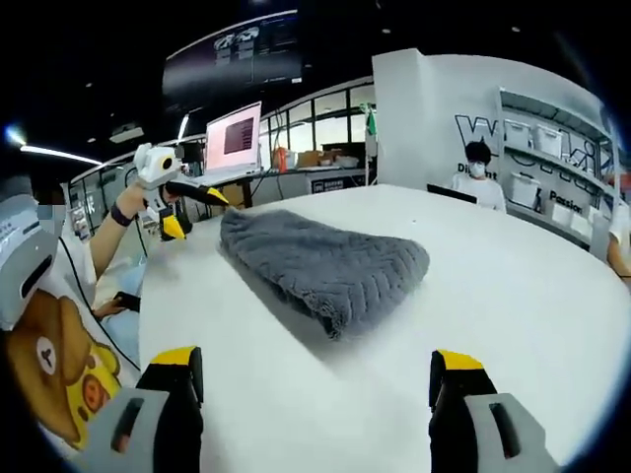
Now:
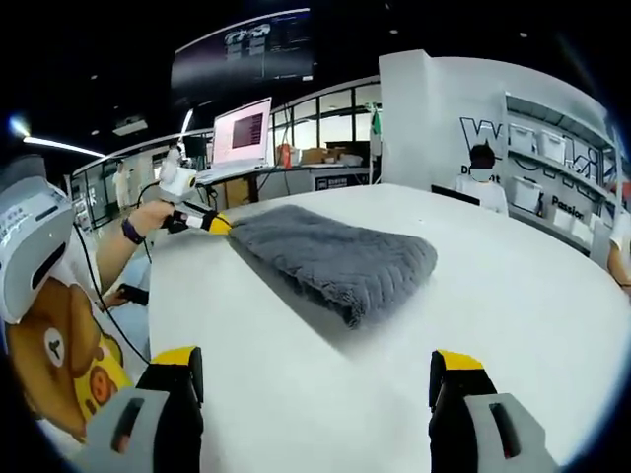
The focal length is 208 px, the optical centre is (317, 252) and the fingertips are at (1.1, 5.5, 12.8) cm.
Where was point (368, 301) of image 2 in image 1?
[349, 311]
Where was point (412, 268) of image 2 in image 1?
[400, 274]
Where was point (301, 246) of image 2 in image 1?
[288, 253]
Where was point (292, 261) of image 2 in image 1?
[276, 269]
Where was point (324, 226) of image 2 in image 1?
[314, 231]
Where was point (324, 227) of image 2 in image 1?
[313, 232]
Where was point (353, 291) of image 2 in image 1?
[333, 301]
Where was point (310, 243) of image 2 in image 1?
[297, 250]
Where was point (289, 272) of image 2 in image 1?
[273, 280]
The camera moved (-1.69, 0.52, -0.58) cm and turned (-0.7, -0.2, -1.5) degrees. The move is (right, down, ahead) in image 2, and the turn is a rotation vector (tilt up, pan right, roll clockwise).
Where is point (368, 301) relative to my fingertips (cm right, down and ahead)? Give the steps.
In image 1: (349, 311)
Lens distortion: small
Without the rotation = (349, 311) rotated by (0.7, 0.2, 1.5) degrees = (348, 309)
Disparity in x = 348 - 368 = -20 px
Pixels from centre = 348 - 317 = 31 px
Depth = (focal length * move right - pixels from centre * move ahead) / disparity = (208 * (-1.69) - 31 * (-0.58)) / (-20) = (-351.52 - (-17.98)) / (-20) = -333.54 / (-20) = 16.7 cm
Right of the camera: about 4.2 cm
Down from the camera: about 4.1 cm
Offset = (right, down, depth) - fingertips = (4.2, 4.1, 16.7) - (1.1, 5.5, 12.8) = (3.1, -1.4, 3.9) cm
Between the fingers? no
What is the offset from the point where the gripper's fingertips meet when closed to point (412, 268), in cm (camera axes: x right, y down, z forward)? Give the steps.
In image 1: (400, 274)
Lens distortion: too large to triangulate
Depth by eye: about 21.4 cm
Right of the camera: about 10.5 cm
Down from the camera: about 1.8 cm
Offset = (right, down, depth) - fingertips = (10.5, 1.8, 21.4) - (1.1, 5.5, 12.8) = (9.4, -3.7, 8.6) cm
Between the fingers? no
